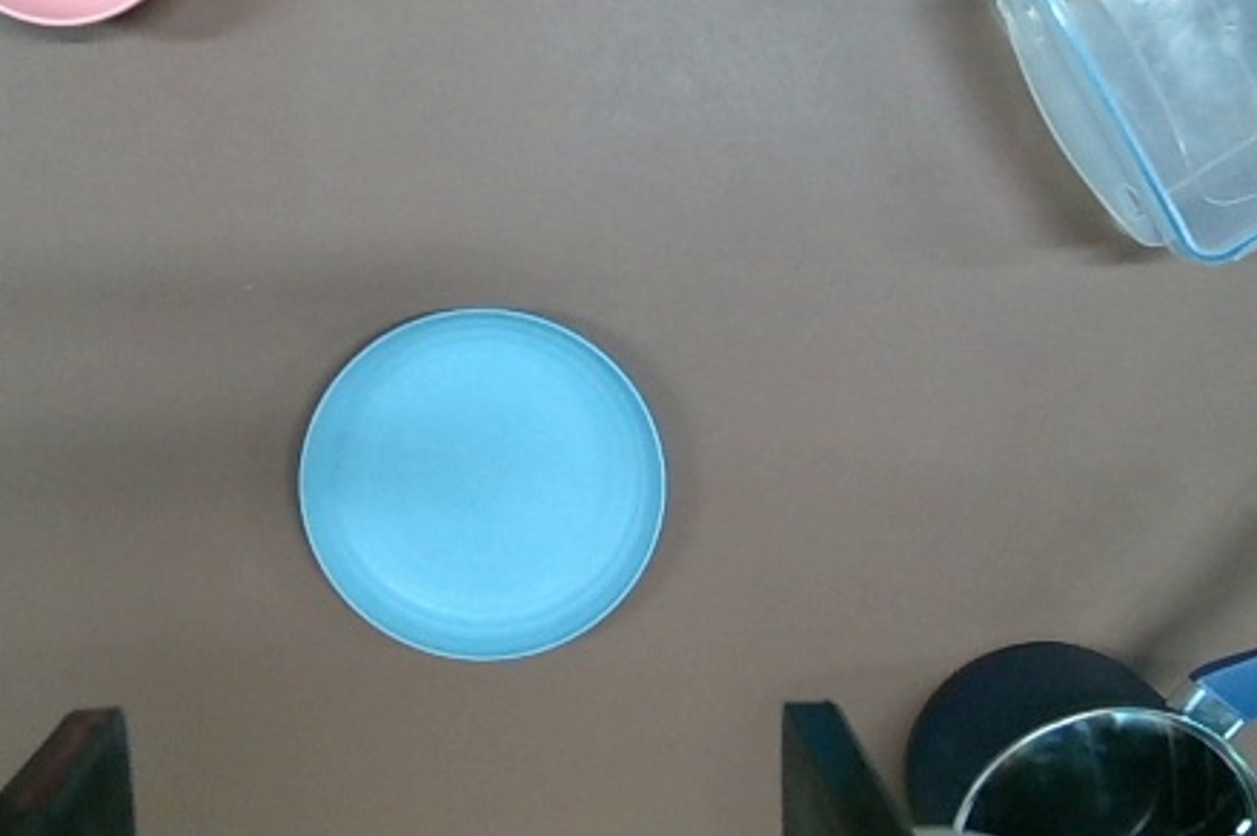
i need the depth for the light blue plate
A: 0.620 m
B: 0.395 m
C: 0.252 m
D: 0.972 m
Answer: A: 0.620 m
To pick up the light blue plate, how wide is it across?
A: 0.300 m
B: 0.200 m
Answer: B: 0.200 m
